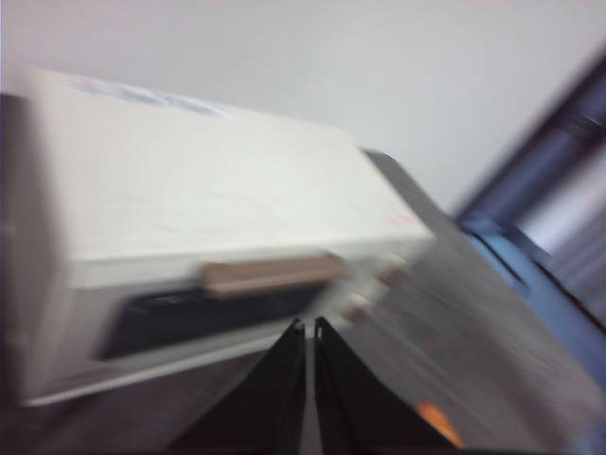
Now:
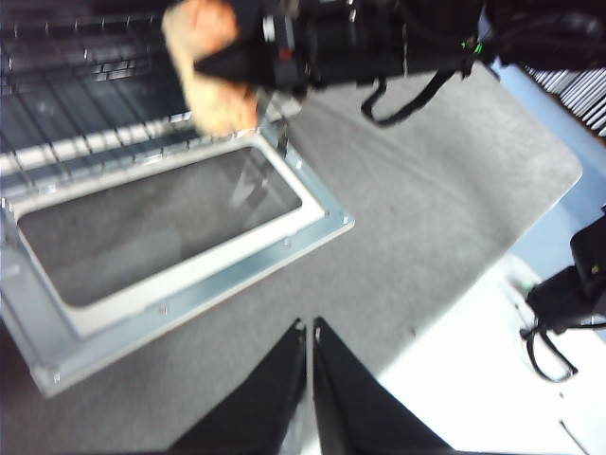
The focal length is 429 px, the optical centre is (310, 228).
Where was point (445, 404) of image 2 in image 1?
out of view
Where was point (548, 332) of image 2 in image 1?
out of view
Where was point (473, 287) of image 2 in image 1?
out of view
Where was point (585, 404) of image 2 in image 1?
out of view
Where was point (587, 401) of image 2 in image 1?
out of view
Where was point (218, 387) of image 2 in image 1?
out of view
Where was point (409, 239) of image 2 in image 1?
out of view
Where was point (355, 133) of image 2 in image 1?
[397, 350]
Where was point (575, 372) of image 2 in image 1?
out of view
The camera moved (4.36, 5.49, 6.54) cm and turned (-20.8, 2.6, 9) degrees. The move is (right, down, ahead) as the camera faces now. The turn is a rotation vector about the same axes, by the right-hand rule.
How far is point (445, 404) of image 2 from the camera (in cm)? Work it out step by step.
Same point in image 1: out of view, so can't triangulate
Depth by eye: about 40.9 cm
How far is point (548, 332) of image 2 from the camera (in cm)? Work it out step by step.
Same point in image 1: out of view, so can't triangulate
Depth by eye: about 51.6 cm
